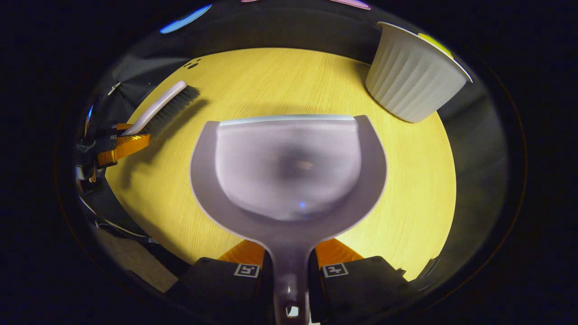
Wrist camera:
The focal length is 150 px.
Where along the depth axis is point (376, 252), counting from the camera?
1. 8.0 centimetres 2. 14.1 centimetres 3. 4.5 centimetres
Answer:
2.
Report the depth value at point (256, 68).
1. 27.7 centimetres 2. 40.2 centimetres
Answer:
1.
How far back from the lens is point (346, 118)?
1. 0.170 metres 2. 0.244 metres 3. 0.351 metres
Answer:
1.
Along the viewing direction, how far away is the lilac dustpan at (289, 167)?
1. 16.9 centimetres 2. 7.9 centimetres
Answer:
1.
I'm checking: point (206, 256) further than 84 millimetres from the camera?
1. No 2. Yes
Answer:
2.
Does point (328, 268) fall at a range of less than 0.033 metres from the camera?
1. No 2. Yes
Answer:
1.
